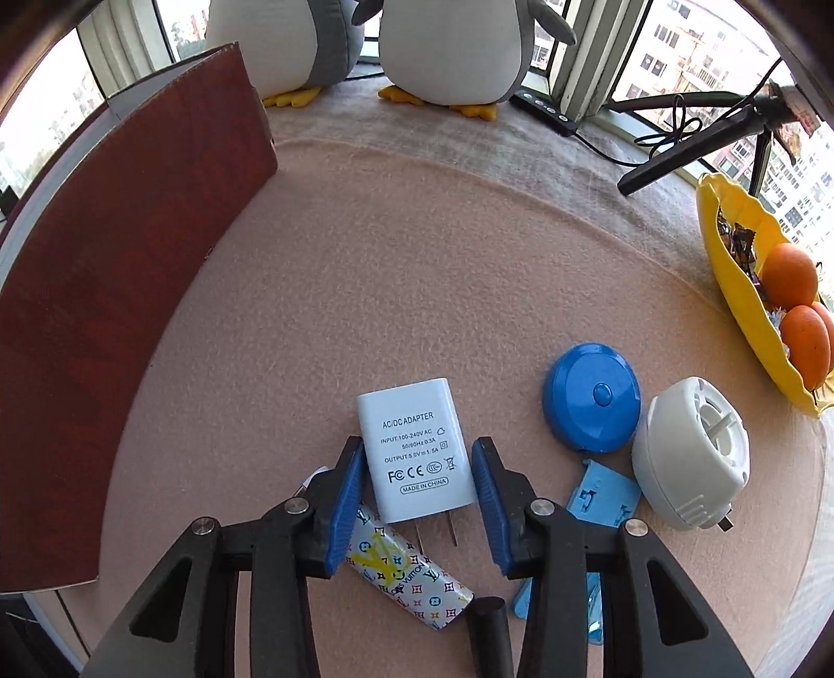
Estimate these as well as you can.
Operator: Which side of the blue round lid do I nudge, right or left, so it ends up closer to the middle of the image?
Robot: right
Operator: Would denying that the white charger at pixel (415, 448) is to the left of the blue round lid be a mistake?
Robot: yes
